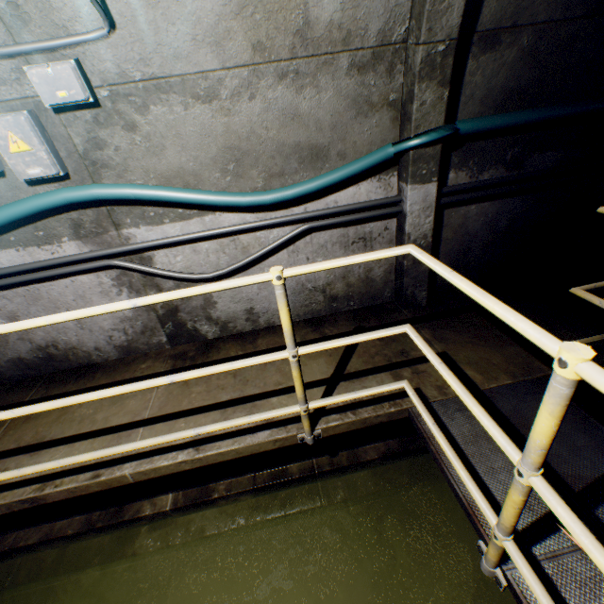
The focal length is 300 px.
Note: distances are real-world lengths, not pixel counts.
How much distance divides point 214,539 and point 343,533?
106 cm

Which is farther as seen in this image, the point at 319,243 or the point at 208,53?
the point at 319,243

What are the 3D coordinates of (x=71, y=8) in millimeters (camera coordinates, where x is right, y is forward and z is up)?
(-1330, 1740, 1694)

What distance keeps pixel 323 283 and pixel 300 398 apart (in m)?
1.50

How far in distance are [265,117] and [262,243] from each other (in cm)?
101

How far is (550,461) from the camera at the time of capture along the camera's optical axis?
1.74m

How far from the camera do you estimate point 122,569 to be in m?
2.41

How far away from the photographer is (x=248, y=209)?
266 centimetres

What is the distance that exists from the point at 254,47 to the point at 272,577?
376 cm

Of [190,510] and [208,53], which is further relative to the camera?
[190,510]

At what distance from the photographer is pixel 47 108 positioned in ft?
6.45

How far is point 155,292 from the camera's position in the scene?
290 cm

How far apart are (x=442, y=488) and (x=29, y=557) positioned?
3.45m

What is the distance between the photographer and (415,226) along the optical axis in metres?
2.77

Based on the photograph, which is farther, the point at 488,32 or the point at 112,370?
the point at 112,370

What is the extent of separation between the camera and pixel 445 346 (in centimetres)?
265

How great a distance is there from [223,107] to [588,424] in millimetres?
3259

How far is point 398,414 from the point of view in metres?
2.21

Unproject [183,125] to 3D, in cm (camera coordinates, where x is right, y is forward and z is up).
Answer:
(-88, 225, 131)

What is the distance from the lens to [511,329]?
2723 millimetres

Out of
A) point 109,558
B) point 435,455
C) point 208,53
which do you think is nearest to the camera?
point 435,455

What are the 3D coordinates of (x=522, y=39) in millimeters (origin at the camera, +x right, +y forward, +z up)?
(1679, 2301, 2002)

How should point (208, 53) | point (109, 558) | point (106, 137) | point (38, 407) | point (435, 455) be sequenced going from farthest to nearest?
1. point (109, 558)
2. point (106, 137)
3. point (208, 53)
4. point (435, 455)
5. point (38, 407)
